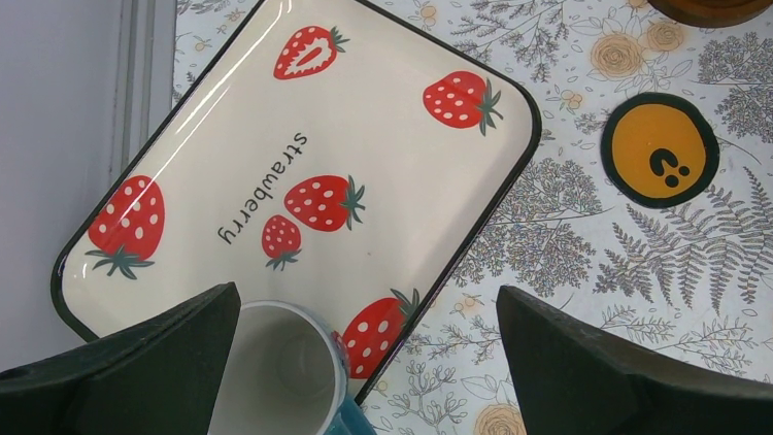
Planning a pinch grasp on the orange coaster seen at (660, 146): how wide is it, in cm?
I'd put it at 8.4 cm.
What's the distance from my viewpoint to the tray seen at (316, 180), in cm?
About 35.8 cm.
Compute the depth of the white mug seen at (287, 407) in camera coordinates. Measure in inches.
I'd say 11.3 in.
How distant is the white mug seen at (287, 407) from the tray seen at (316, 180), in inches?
roughly 6.8 in
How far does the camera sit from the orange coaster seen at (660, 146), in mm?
Its depth is about 331 mm.
